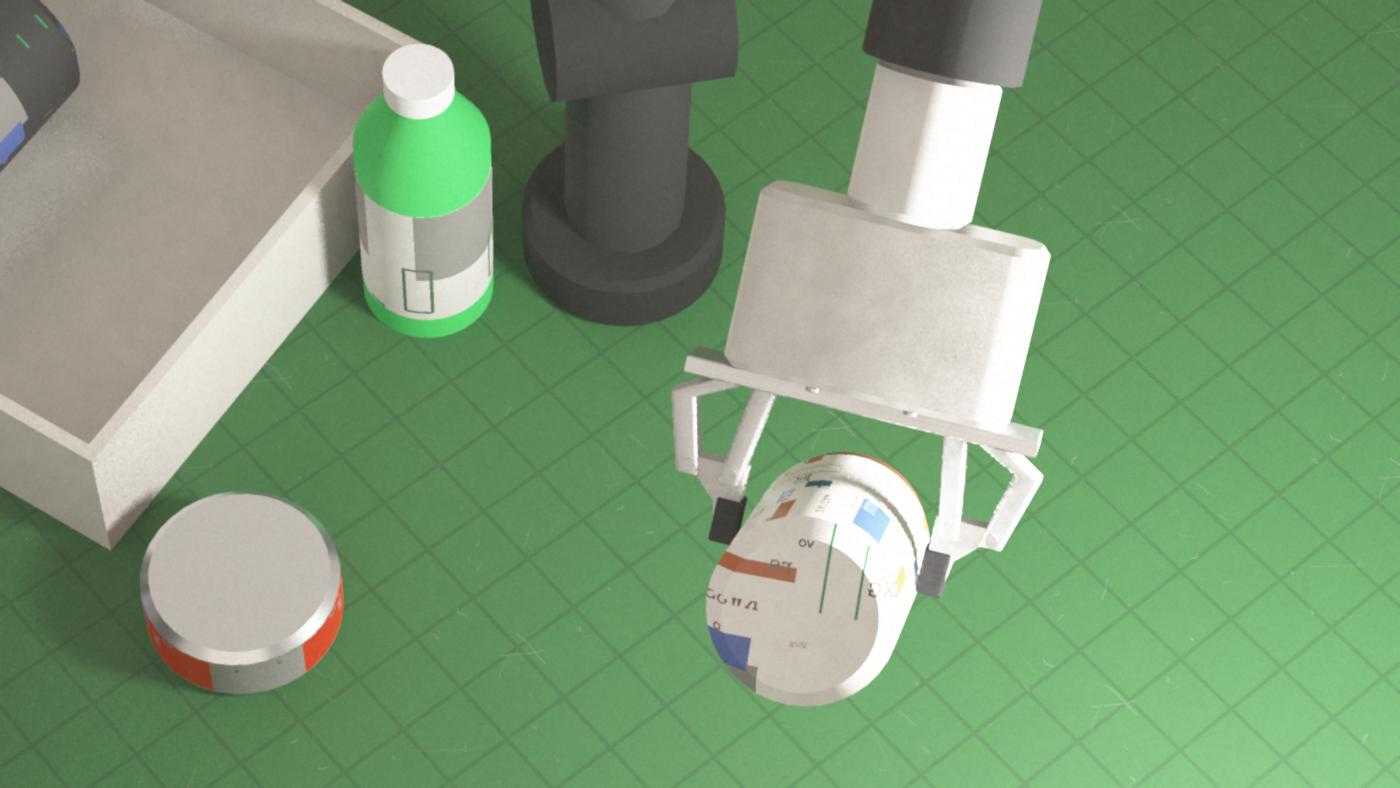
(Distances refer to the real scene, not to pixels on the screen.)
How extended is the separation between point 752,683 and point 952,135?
19.2 cm

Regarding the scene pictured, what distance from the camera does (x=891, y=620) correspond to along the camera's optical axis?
3.646 ft

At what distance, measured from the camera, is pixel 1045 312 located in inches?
62.14

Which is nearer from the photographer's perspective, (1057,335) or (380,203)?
(380,203)

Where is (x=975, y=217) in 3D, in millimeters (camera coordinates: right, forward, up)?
(130, 1606, 83)

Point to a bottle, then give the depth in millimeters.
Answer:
(424, 198), 1465 millimeters

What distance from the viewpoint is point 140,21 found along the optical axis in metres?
1.644

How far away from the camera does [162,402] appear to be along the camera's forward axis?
4.804ft

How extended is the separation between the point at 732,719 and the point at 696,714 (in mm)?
16

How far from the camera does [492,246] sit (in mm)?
1546

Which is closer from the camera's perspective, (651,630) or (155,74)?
(651,630)

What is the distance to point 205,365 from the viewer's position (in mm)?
1487

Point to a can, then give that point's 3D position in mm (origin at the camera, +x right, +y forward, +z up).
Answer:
[242,592], at (-194, 1443, -84)

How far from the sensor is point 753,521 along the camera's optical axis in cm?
113.3

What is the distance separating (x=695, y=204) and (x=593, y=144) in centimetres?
9.2

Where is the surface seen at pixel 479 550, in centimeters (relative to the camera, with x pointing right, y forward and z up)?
(-9.7, 149.9, -6.9)

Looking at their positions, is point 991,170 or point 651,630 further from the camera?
point 991,170

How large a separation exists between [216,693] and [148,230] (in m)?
0.243

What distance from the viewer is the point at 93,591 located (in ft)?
4.857
